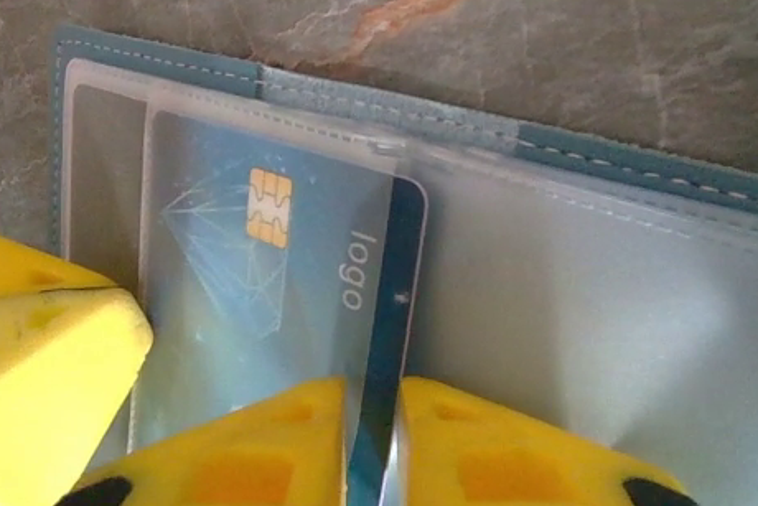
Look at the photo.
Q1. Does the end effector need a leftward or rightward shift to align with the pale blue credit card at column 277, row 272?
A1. Left, as far as I can tell.

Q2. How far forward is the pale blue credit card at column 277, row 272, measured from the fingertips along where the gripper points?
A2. Something like 17 millimeters.

